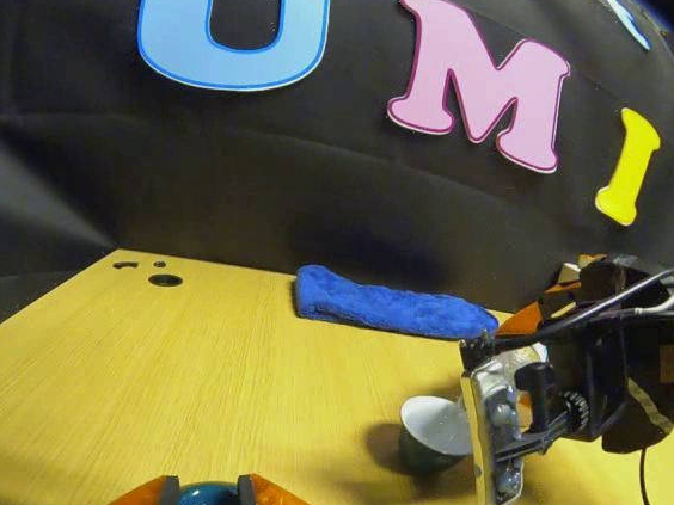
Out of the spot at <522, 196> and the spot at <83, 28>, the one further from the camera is the spot at <522, 196>.
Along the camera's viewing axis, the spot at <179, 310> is 490 mm out.
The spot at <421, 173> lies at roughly 660 mm from the camera.
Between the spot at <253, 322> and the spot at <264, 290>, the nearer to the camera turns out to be the spot at <253, 322>.
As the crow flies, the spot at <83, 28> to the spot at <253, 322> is 622 mm.
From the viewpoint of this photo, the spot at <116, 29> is 457 mm away.
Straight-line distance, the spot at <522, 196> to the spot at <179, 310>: 664 mm.
